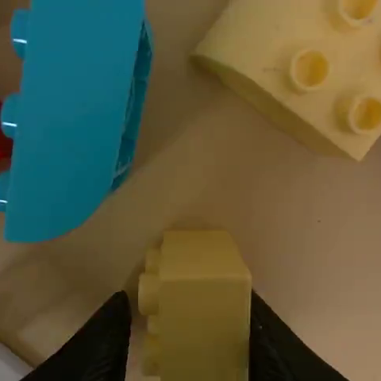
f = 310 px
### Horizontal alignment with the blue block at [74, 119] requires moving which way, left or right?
left

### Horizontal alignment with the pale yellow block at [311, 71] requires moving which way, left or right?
right

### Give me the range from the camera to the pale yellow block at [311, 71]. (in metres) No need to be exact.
0.07

